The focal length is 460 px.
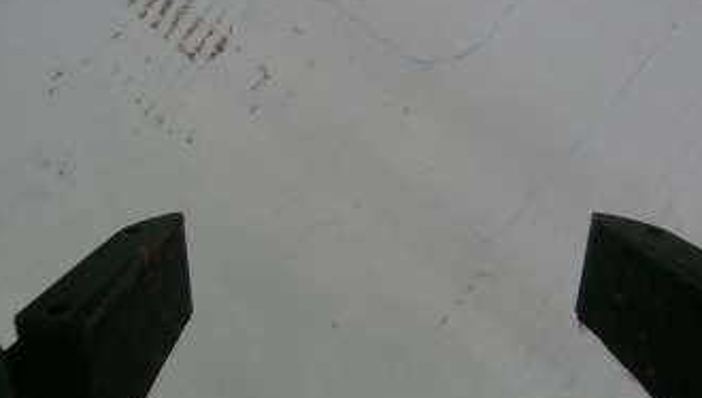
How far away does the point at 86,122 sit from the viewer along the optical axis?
0.294 m

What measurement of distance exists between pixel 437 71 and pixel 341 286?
136mm

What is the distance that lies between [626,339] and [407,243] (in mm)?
176

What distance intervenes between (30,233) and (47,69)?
0.359 feet

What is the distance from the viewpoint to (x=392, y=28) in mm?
279

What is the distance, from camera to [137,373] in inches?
2.91

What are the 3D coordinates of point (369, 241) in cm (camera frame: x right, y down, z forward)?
(1.0, 2.4, 26.4)

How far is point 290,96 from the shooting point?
0.920 ft

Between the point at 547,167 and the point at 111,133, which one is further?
the point at 111,133

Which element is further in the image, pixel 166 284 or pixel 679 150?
pixel 679 150

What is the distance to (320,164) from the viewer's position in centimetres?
27.3

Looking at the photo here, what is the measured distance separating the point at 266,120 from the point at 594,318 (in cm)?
22.3

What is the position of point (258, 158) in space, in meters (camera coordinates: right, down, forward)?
(-0.056, -0.024, 0.278)

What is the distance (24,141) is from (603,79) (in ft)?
1.175

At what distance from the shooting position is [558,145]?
10.18 inches

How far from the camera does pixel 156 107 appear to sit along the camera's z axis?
0.951 ft

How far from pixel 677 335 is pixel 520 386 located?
0.624ft

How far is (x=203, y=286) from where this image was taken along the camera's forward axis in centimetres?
27.1

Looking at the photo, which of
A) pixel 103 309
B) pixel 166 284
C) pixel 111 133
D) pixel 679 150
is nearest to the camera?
pixel 103 309

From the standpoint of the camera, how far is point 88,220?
11.24 inches

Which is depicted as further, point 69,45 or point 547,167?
point 69,45

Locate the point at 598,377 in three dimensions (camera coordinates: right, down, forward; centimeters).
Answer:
(12.8, 9.3, 24.0)

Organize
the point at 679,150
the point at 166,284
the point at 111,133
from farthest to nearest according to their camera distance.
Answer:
the point at 111,133, the point at 679,150, the point at 166,284
